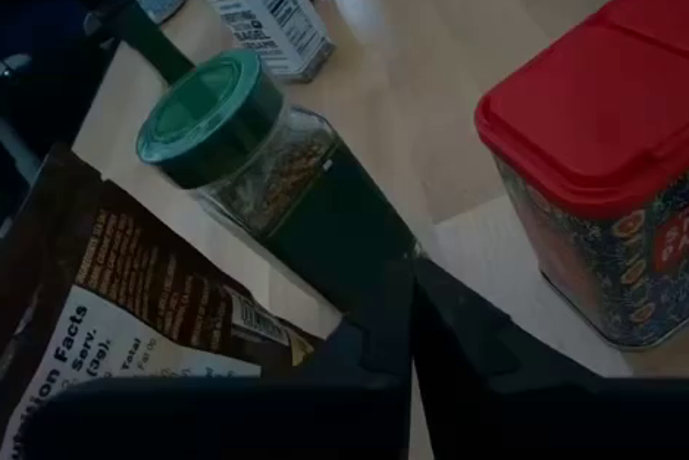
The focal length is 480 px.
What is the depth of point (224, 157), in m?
0.126
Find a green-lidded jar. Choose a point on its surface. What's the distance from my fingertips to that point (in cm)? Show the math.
Where the fingertips would meet: at (412, 277), depth ≈ 10.9 cm
Green-lidded jar: at (249, 150), depth ≈ 12.9 cm
Forward = object depth − fingertip depth = 12.9 − 10.9 = 2.0 cm
Right of the fingertips ≈ -4.2 cm
Down from the fingertips ≈ -3.1 cm
Distance = √(forward² + right² + down²) = √(2.0² + (-4.2)² + (-3.1)²) = 5.6 cm
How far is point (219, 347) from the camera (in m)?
0.138
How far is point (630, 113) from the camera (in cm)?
9.6
